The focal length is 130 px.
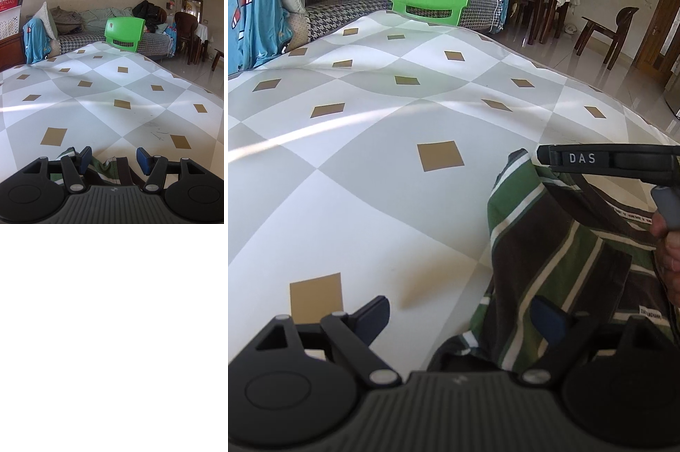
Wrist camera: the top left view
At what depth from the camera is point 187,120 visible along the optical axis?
0.296 metres

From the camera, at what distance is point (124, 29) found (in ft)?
2.187

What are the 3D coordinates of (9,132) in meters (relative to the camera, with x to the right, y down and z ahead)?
(-0.219, 0.040, 0.207)

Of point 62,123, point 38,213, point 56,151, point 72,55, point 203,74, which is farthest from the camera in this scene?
point 203,74

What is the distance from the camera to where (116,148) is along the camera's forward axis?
20.2 centimetres

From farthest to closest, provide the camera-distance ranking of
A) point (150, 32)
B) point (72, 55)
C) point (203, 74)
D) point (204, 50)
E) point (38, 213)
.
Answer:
point (204, 50) > point (203, 74) > point (150, 32) > point (72, 55) > point (38, 213)

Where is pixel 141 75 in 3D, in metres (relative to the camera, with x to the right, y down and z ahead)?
(0.122, -0.151, 0.507)

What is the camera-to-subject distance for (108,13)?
1189mm

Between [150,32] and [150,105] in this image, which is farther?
[150,32]

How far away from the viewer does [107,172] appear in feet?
0.501

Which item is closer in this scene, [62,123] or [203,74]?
[62,123]

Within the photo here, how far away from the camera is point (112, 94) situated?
1.254 feet

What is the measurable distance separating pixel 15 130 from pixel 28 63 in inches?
20.84

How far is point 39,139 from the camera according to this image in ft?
0.689

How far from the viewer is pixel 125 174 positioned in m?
0.147

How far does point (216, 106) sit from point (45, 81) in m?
0.607

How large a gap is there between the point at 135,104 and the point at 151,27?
4.901ft

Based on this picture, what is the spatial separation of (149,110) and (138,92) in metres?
0.106

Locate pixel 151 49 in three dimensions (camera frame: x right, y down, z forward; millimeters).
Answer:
(419, -671, 1201)

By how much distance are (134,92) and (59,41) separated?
554mm

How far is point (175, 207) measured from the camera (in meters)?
0.038

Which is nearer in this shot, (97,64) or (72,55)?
(97,64)

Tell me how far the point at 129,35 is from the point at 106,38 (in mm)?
199
